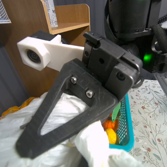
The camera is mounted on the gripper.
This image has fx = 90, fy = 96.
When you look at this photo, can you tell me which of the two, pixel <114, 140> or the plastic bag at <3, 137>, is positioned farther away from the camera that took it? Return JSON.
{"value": "pixel <114, 140>"}
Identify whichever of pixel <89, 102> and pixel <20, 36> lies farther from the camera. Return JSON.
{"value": "pixel <20, 36>"}
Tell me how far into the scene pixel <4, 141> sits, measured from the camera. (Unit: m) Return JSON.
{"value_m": 0.071}
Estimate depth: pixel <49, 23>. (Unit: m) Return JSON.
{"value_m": 0.290}
